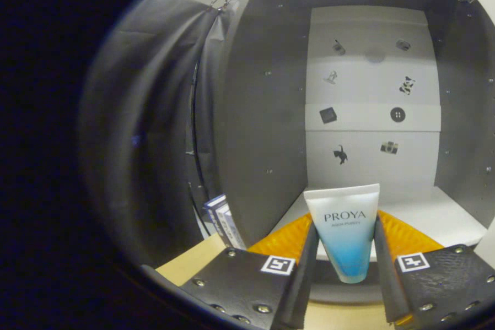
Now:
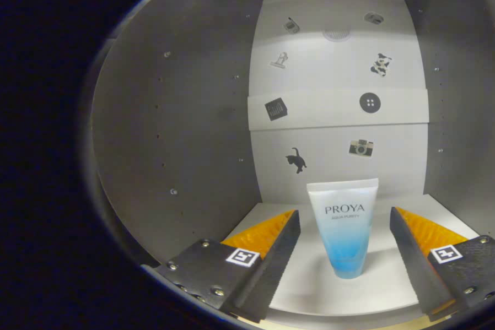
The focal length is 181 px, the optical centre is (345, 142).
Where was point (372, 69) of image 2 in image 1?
[400, 89]
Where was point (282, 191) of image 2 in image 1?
[327, 179]
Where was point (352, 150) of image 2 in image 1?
[382, 149]
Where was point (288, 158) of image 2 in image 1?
[334, 152]
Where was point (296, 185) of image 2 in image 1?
[339, 174]
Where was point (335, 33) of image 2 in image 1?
[373, 58]
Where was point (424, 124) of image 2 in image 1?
[436, 132]
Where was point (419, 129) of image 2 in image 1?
[433, 135]
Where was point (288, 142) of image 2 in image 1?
[335, 141]
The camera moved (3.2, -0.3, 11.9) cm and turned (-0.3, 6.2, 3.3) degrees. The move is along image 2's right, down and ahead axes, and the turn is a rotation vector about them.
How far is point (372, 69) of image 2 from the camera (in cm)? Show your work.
Same point in image 1: (400, 89)
Lens distortion: too large to triangulate
Estimated depth ~ 31.6 cm
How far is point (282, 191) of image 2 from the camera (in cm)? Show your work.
Same point in image 1: (327, 179)
Lens distortion: too large to triangulate
Estimated depth ~ 32.8 cm
